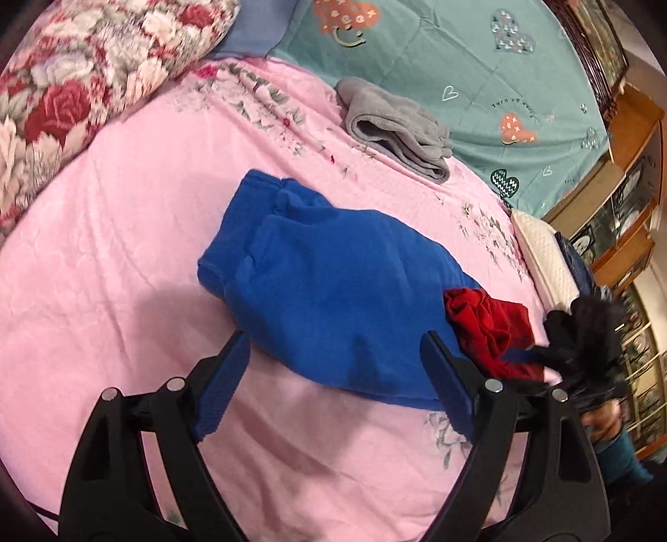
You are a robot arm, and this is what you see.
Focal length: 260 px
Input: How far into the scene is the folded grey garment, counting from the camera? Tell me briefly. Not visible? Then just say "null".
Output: From where the picture was taken, the folded grey garment is about 13.9 inches away.
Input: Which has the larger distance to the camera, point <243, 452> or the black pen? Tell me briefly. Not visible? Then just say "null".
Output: null
